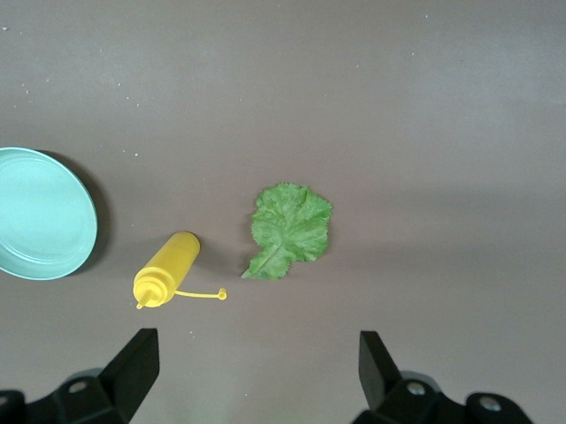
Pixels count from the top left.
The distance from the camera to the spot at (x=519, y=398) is 587 mm.
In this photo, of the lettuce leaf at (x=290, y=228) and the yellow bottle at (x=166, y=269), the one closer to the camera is the yellow bottle.
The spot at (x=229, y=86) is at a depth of 460 mm.
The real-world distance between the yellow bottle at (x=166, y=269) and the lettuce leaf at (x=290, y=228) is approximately 183 mm.
